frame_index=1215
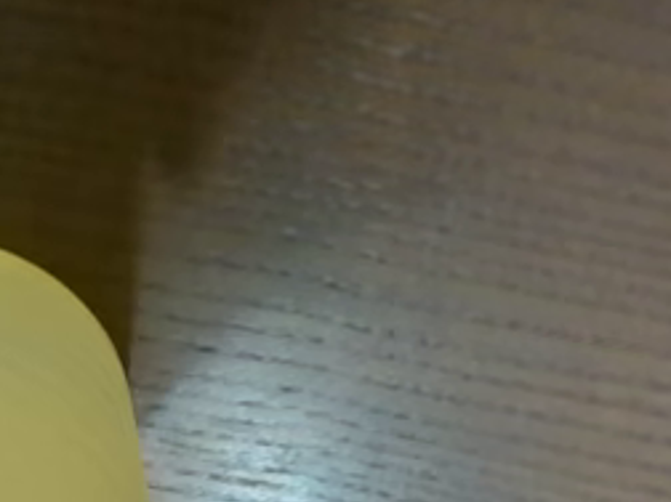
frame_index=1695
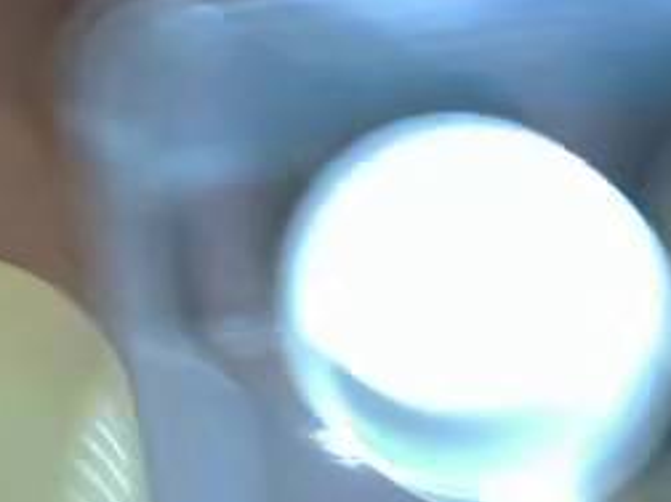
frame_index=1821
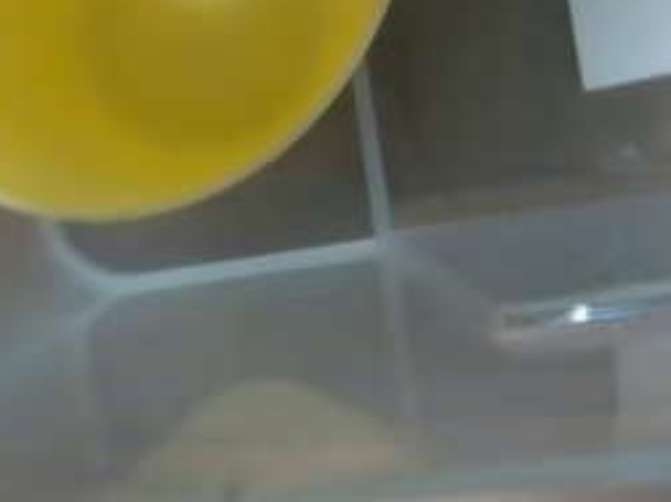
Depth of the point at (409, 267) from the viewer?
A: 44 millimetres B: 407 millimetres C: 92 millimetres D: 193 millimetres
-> D
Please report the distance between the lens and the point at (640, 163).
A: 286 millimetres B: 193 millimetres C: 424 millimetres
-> B
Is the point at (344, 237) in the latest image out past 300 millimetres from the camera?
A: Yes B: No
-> B
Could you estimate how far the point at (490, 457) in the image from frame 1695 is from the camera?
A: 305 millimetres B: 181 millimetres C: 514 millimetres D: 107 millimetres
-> A
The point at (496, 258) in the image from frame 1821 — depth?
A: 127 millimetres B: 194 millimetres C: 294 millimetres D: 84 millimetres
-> B
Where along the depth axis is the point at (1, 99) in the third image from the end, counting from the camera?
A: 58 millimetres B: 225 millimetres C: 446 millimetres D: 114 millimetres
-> D
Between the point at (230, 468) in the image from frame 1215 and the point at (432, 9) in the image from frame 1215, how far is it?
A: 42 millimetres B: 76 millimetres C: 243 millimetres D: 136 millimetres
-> B
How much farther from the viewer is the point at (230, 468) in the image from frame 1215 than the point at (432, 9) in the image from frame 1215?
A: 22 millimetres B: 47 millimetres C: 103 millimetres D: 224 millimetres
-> A
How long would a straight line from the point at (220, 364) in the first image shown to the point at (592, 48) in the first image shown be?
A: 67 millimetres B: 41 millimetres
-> A
